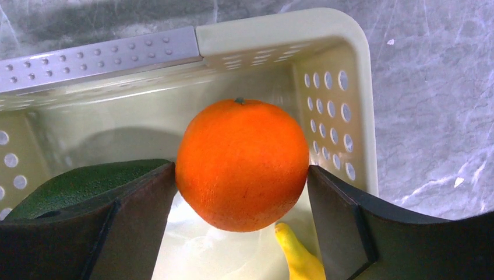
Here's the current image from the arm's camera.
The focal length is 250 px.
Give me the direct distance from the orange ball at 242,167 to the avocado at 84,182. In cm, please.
About 9.5 cm.
